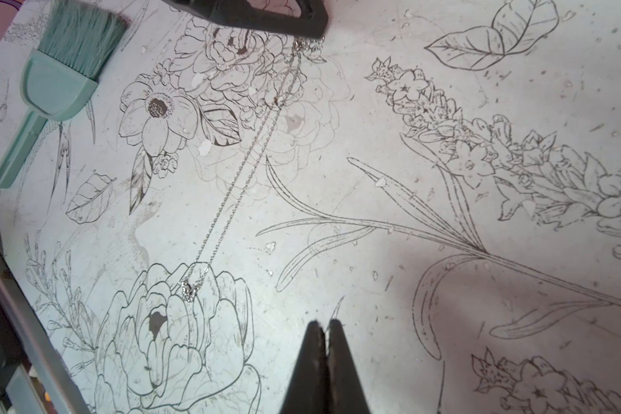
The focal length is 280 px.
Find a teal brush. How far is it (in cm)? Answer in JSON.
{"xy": [63, 66], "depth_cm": 27.6}
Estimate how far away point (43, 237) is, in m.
0.244
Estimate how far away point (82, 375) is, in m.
0.197
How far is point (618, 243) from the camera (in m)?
0.117
